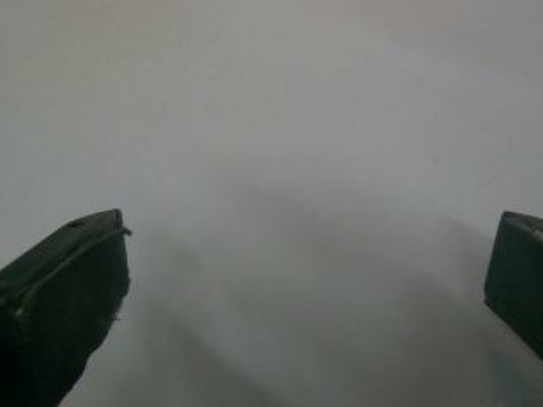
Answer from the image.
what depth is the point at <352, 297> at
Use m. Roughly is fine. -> 0.11
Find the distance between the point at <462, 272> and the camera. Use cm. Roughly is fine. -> 11
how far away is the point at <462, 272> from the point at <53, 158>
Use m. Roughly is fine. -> 0.15
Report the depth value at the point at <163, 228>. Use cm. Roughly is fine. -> 13
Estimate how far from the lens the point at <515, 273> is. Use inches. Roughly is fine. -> 3
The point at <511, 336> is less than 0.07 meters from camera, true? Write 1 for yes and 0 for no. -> 0
